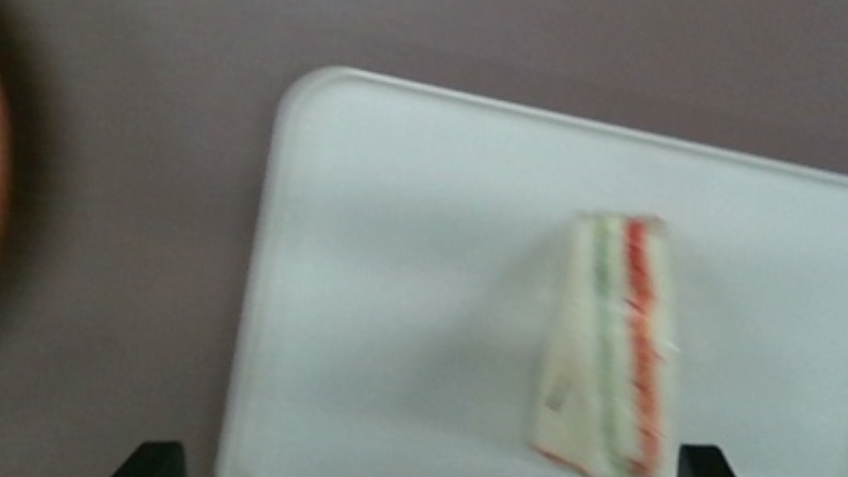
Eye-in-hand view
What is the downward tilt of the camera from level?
roughly 77°
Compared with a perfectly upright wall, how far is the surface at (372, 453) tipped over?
roughly 90°
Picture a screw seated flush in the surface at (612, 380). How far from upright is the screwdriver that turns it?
roughly 29°
